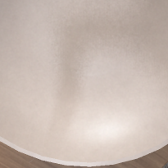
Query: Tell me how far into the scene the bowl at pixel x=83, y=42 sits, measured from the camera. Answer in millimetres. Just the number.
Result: 185
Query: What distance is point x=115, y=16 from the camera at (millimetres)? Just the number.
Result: 178
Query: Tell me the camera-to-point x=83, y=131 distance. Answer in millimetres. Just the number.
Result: 184
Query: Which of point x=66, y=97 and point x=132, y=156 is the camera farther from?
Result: point x=66, y=97
